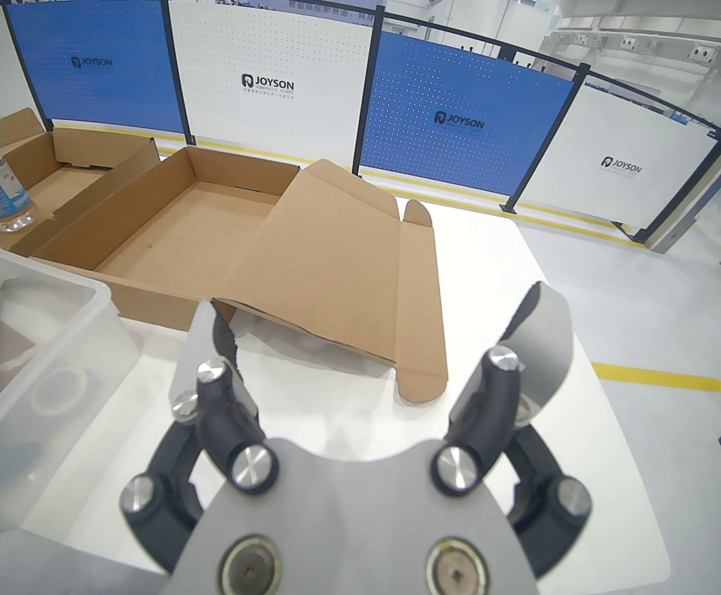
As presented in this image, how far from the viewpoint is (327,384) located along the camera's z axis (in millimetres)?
285

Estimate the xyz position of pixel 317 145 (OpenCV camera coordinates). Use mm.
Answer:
(-358, -1214, 2314)

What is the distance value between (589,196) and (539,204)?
1.396ft

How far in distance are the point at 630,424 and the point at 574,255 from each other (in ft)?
4.521

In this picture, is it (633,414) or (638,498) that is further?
(633,414)

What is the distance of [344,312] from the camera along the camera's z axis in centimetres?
30.4

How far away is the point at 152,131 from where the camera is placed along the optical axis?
7.654 feet

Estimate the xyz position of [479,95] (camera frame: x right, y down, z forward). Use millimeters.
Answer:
(891, -1404, 1932)

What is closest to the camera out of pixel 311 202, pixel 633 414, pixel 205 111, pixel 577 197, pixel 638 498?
pixel 638 498

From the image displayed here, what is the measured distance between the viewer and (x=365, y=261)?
380 mm

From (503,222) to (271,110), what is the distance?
227.7cm

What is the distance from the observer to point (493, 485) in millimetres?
237

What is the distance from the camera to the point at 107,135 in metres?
0.455

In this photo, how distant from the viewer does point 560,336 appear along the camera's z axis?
0.267 feet

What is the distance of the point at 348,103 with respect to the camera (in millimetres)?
2068

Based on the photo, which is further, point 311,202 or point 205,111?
point 205,111

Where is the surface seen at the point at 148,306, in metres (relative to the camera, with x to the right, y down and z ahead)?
(-0.221, 0.022, 0.274)

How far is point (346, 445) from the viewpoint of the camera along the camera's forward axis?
0.812 ft

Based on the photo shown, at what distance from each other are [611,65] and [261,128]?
3402mm

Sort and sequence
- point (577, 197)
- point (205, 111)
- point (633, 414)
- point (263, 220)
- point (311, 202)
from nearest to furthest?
1. point (311, 202)
2. point (263, 220)
3. point (633, 414)
4. point (205, 111)
5. point (577, 197)

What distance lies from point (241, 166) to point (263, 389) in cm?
40.1

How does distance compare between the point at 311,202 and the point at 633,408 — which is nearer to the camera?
the point at 311,202

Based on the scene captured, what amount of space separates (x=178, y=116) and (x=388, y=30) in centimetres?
184.4
